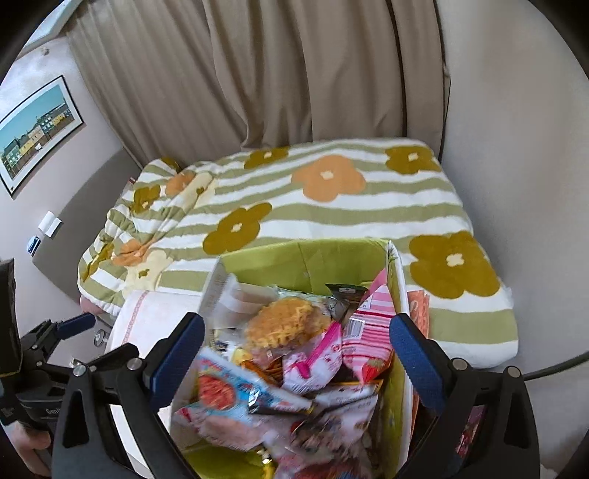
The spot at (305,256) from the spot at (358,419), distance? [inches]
8.8 in
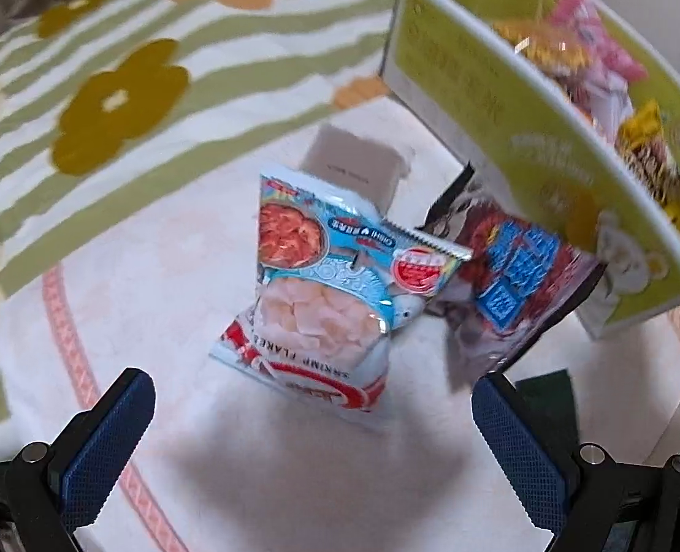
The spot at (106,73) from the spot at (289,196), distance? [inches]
24.1 in
